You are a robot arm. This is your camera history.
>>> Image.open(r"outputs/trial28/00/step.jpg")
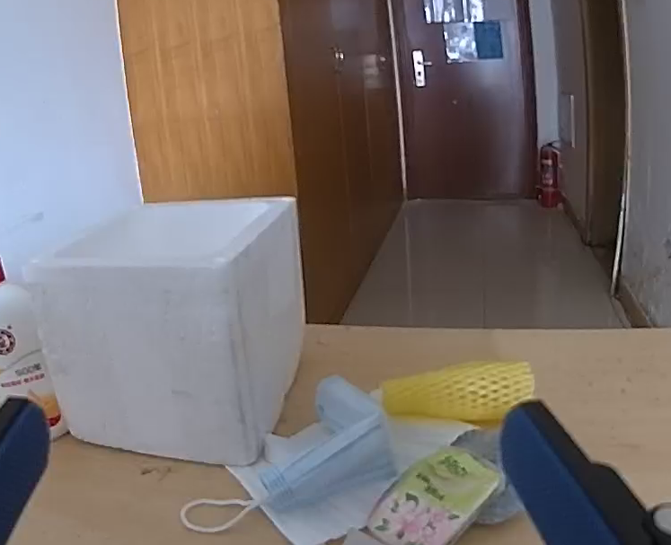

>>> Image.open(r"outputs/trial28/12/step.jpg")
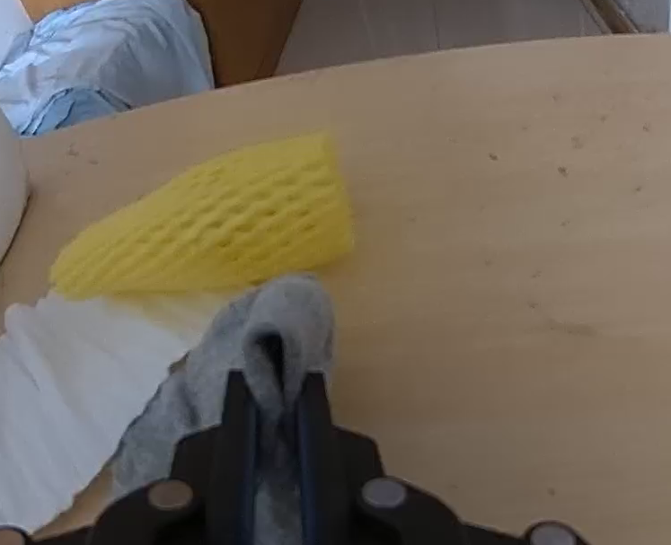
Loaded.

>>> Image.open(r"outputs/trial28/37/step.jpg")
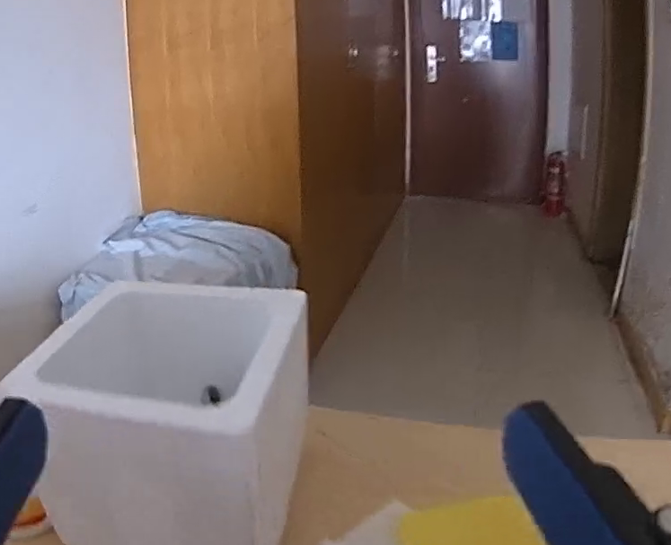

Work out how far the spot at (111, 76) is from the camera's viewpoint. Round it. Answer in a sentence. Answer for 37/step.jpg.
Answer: The camera is separated from the spot at (111, 76) by 154 cm.
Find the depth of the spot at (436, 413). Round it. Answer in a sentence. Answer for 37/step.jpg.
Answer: The camera is separated from the spot at (436, 413) by 171 cm.
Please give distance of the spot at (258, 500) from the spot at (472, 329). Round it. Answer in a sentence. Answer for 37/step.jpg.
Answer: The straight-line distance between the spot at (258, 500) and the spot at (472, 329) is 202 cm.
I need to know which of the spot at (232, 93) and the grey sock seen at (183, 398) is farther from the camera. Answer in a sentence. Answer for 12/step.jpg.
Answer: For the spot at (232, 93) versus the grey sock seen at (183, 398), the deeper object is the spot at (232, 93).
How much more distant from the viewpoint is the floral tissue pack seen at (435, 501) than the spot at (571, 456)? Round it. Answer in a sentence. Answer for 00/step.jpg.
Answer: The offset in depth of the floral tissue pack seen at (435, 501) relative to the spot at (571, 456) is 22 cm.
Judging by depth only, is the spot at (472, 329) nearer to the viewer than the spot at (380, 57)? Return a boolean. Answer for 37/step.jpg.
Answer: true
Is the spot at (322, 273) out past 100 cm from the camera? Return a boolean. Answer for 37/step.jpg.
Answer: true
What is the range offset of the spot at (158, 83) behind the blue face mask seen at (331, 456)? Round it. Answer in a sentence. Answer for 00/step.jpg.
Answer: The spot at (158, 83) is farther from the camera than the blue face mask seen at (331, 456) by 137 cm.
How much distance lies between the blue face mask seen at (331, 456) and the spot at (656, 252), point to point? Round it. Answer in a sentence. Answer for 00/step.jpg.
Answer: The direct distance between the blue face mask seen at (331, 456) and the spot at (656, 252) works out to 185 cm.
